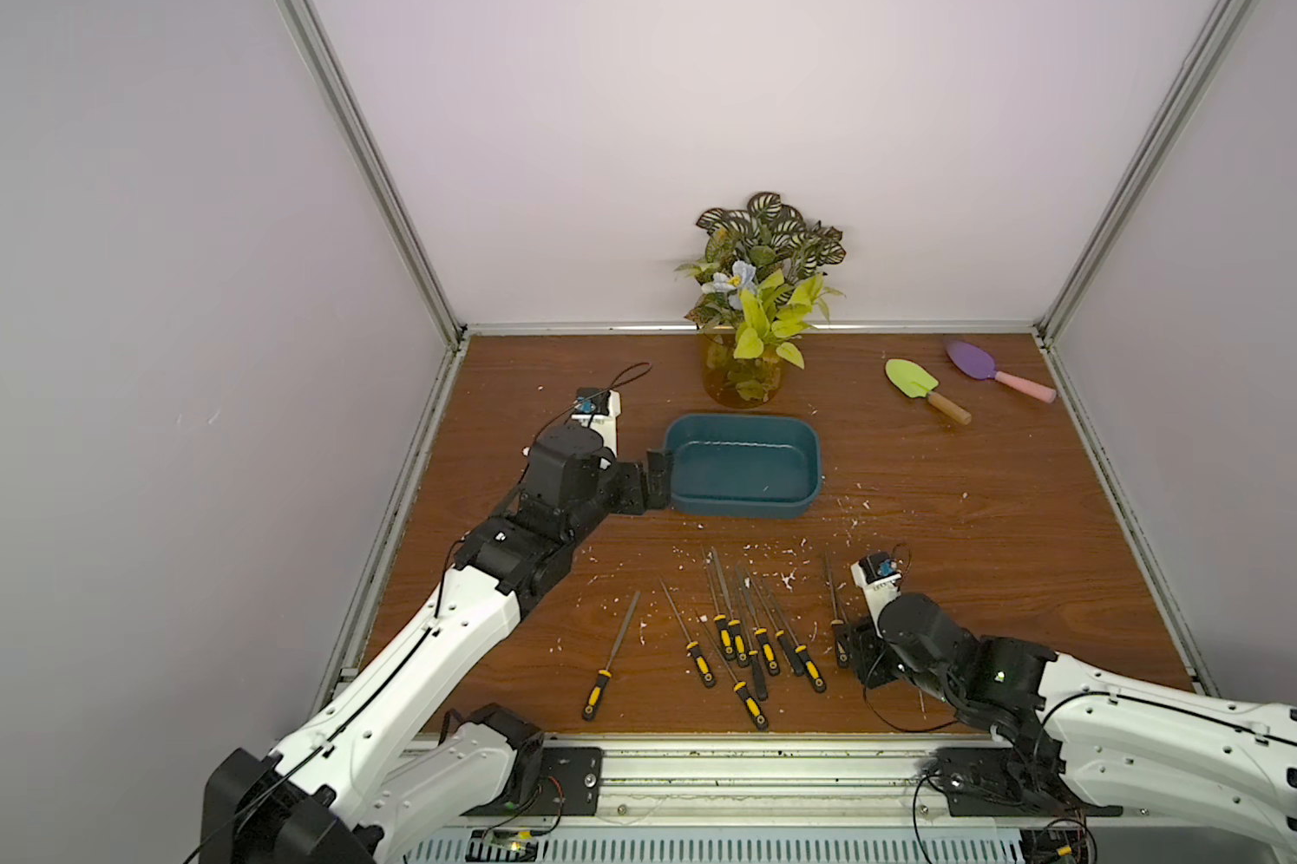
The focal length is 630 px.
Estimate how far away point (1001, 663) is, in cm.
61.3
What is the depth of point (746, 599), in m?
0.90
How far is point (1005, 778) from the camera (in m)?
0.74
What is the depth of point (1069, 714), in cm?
54.7
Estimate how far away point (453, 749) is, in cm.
59.9
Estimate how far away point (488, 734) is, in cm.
64.5
